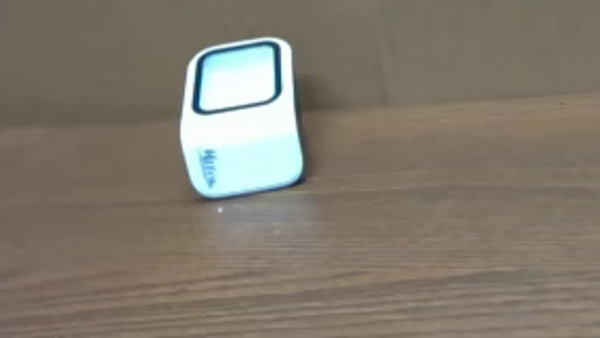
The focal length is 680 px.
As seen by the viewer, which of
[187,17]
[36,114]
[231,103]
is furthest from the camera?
[36,114]

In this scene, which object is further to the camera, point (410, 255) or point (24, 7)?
point (24, 7)

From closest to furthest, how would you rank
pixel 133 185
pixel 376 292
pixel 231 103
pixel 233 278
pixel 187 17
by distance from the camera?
pixel 376 292 < pixel 233 278 < pixel 231 103 < pixel 133 185 < pixel 187 17

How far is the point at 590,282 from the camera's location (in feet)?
1.252

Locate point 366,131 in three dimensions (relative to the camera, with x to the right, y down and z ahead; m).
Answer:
(0.064, -0.036, 0.635)

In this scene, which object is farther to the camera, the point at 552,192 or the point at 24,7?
the point at 24,7

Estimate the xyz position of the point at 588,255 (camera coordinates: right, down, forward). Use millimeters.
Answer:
(178, 54, 402)

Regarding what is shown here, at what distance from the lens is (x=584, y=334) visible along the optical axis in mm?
347

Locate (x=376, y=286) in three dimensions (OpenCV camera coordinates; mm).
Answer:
(49, 73, 426)

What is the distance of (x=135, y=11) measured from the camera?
0.727 meters

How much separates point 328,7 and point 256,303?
1.066ft

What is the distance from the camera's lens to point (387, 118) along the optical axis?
65.0cm

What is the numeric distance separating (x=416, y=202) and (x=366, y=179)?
0.060 meters

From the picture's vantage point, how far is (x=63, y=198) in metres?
0.642

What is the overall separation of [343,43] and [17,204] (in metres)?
0.330

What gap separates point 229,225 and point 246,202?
34mm

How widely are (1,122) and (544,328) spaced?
0.715 metres

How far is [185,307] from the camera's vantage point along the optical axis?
0.454 metres

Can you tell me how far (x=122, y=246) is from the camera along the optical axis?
542 millimetres

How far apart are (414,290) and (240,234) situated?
0.519ft

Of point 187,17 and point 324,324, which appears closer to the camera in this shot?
point 324,324

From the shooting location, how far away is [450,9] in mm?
614

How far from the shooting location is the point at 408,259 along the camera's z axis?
0.443m
